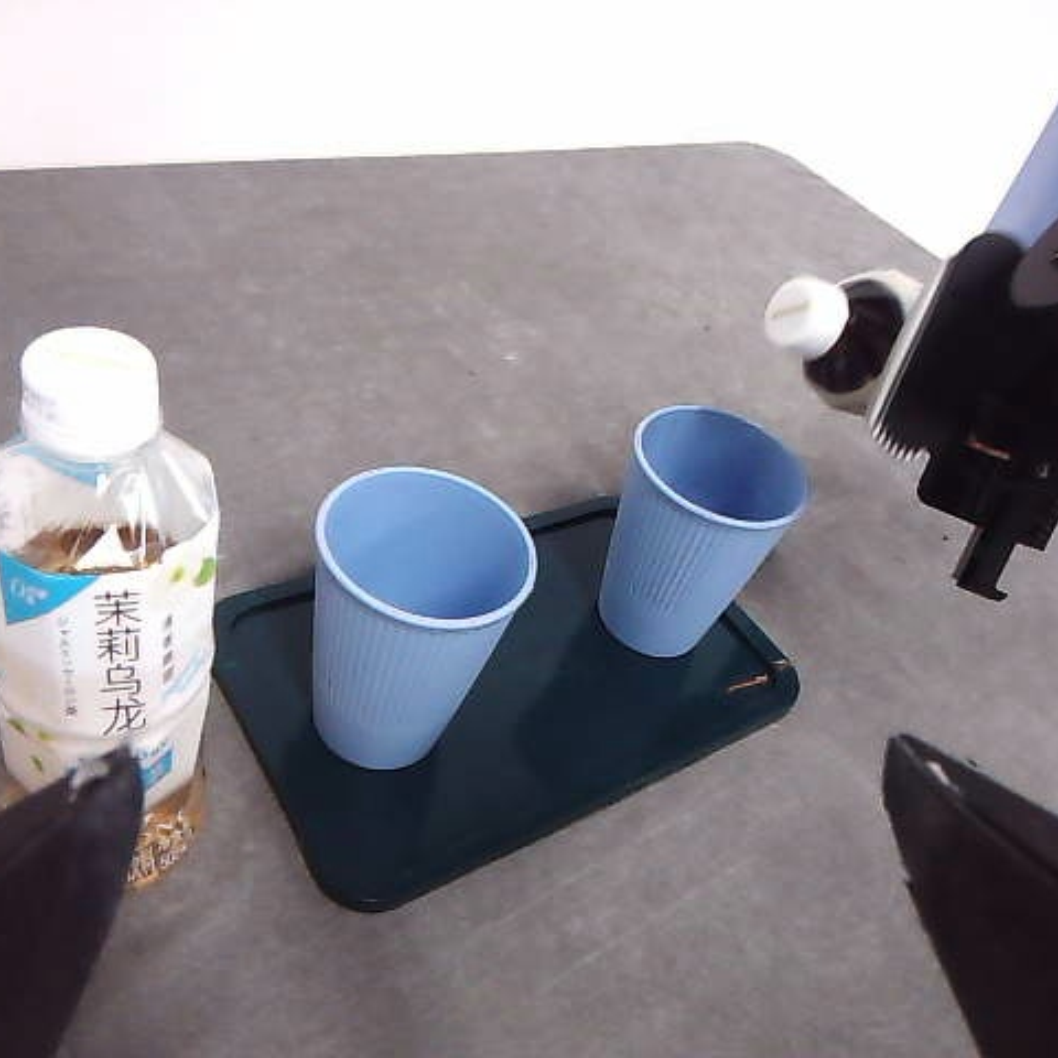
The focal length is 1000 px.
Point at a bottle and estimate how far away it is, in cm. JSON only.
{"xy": [91, 512], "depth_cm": 25.1}
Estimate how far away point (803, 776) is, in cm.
48.5
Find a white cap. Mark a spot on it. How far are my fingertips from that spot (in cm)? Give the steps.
Where the fingertips would meet: pixel (524, 770), depth: about 12.3 cm
White cap: pixel (91, 408), depth: about 23.8 cm
Ahead = object depth - fingertip depth = 23.8 - 12.3 = 11.5 cm
Right of the fingertips: about -10.2 cm
Down from the fingertips: about -5.8 cm
Total distance = sqrt(ahead^2 + right^2 + down^2) = sqrt(11.5^2 + (-10.2)^2 + (-5.8)^2) = 16.4 cm
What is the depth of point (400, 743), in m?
0.41
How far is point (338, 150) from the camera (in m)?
0.84
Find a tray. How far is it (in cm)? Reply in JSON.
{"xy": [571, 721], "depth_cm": 46.9}
